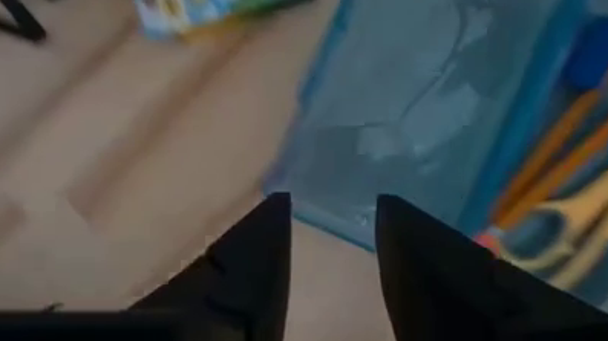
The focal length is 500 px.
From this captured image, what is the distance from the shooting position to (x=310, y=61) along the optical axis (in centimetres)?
33.6

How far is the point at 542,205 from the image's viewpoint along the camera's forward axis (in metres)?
0.321

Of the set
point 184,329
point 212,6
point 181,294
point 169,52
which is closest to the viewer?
point 184,329

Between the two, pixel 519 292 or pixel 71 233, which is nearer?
pixel 519 292

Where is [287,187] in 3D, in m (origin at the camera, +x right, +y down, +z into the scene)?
(-0.012, 0.011, 0.341)

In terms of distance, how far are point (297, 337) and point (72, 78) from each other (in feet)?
0.797

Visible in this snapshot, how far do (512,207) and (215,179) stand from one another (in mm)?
197

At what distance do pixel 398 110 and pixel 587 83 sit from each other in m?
0.119

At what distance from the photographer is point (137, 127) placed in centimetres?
34.8

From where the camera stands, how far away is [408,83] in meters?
0.331

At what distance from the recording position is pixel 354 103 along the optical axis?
33.4cm

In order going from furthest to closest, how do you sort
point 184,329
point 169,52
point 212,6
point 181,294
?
point 169,52 > point 212,6 > point 181,294 > point 184,329

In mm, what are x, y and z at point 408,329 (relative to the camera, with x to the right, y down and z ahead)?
(18, 27, 87)

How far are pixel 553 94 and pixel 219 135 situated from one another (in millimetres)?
223

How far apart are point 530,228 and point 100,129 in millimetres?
301

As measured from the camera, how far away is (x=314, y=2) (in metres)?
0.334

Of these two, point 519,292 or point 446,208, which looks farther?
point 446,208

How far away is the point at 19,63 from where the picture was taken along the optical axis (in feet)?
1.163

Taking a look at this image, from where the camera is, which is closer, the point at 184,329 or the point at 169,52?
the point at 184,329

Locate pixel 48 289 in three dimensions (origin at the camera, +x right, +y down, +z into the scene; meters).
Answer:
(-0.185, 0.086, 0.360)

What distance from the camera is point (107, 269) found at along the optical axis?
35.5 centimetres

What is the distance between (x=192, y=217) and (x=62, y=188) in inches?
3.91

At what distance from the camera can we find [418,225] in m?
0.089
